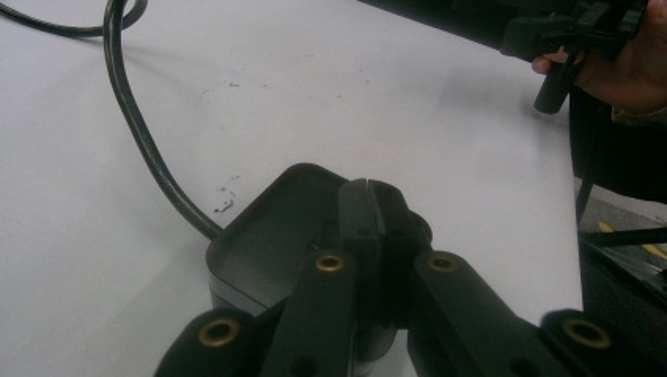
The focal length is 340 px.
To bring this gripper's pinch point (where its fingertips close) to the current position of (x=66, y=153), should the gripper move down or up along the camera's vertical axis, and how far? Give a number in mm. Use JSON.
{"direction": "up", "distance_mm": 27}

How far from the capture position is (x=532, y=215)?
23.6 centimetres

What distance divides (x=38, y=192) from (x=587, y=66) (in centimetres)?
40.0

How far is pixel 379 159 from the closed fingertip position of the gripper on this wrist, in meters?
0.136

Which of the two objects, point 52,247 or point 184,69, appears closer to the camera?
point 52,247

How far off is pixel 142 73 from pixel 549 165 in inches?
13.25

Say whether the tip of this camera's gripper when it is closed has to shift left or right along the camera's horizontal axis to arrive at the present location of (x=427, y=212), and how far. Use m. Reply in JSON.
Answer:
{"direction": "right", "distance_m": 0.049}

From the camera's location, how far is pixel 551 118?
0.352 metres

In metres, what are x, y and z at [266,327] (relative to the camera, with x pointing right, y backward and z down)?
(-0.012, -0.063, 0.026)

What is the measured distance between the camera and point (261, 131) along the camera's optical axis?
0.785 feet

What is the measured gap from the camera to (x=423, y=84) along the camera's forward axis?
346 millimetres

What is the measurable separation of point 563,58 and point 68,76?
382 millimetres

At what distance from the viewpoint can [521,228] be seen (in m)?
0.224

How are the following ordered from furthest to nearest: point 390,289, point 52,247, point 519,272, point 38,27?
point 38,27
point 519,272
point 52,247
point 390,289

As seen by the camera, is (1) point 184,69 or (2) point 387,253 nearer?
(2) point 387,253

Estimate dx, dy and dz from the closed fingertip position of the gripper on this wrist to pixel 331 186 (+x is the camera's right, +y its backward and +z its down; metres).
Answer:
(-0.011, -0.010, -0.008)

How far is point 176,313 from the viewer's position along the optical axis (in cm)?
14.2

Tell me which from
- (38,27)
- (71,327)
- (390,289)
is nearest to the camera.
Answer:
(390,289)

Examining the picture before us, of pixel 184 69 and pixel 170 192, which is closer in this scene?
pixel 170 192

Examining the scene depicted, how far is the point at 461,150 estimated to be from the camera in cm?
27.5

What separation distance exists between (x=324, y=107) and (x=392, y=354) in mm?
193

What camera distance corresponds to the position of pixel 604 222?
1.075 metres

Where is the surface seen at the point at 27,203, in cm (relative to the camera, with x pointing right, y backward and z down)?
(-14.7, -16.3, 0.7)

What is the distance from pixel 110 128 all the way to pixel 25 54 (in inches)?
4.24

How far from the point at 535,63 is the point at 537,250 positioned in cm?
18.6

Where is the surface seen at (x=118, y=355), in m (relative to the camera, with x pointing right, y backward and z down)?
(-0.081, -0.127, 0.063)

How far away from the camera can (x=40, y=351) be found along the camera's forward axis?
124 millimetres
